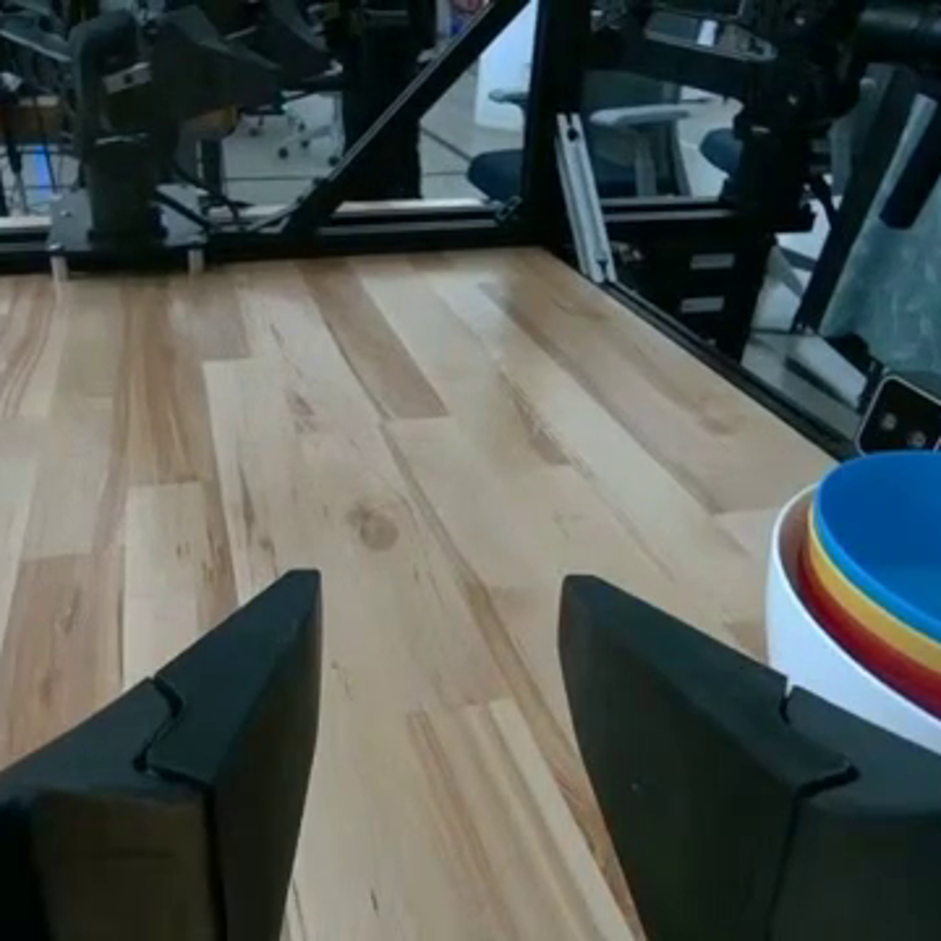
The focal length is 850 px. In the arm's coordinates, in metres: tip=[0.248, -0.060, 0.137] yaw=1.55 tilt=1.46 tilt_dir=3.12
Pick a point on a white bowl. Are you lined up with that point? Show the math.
White bowl: at (808, 654)
Spot straight below the gripper: below the image
Error right in the image ≈ 0.119 m
Error up in the image ≈ 0.106 m
Image right, in the arm's axes = (cos(yaw), sin(yaw)) = (cos(1.55), sin(1.55)) = (0.021, 1.000)
Image up, in the arm's axes = (-sin(yaw), cos(yaw)) = (-1.000, 0.021)
Move = error right × image right + error up × image up = 0.119 × (0.021, 1.000) + 0.106 × (-1.000, 0.021) = (-0.104, 0.121) m
New position = tip + move = (0.248, -0.060) + (-0.104, 0.121) = (0.144, 0.061) m
Length of the move = √((-0.104)² + 0.121²) = 0.160 m
Lined up (within 0.02 m)? 0.160 ≥ 0.02, so no
